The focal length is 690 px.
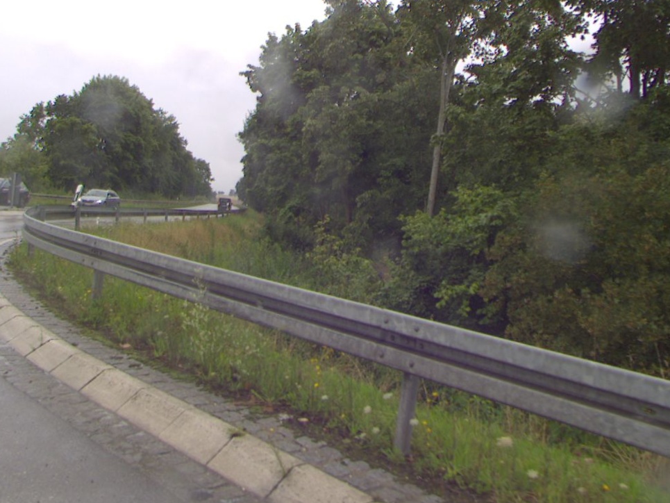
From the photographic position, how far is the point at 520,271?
9.59 meters

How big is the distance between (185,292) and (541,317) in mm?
4822

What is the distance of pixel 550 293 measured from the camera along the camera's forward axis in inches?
356

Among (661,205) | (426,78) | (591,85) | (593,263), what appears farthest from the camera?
(426,78)

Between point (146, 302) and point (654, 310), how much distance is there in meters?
5.37

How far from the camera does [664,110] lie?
36.7ft

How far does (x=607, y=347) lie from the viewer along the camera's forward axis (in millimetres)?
7724

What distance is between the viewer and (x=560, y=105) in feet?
49.9

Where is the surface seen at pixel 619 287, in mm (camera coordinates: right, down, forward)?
(3049, 357, 7542)

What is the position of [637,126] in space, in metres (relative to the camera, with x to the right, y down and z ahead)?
(3.88, -1.55, 8.91)

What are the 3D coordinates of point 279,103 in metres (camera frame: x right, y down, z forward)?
(-2.74, -7.03, 33.41)

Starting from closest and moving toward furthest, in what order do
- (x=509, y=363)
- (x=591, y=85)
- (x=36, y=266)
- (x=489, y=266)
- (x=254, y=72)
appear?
(x=36, y=266), (x=509, y=363), (x=489, y=266), (x=591, y=85), (x=254, y=72)

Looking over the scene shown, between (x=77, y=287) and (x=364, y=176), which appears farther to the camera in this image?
(x=364, y=176)

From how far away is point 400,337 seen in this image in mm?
10963

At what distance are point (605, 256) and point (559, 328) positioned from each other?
3.96ft

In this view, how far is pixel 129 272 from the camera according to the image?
6148mm

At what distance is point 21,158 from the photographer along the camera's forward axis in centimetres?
5423

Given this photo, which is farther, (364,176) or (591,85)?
(364,176)

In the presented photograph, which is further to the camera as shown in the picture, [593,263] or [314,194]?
[314,194]

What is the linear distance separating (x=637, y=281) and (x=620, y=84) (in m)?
4.82

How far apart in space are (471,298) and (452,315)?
119 centimetres

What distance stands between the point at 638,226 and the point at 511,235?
223cm

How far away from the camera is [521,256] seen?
8965mm
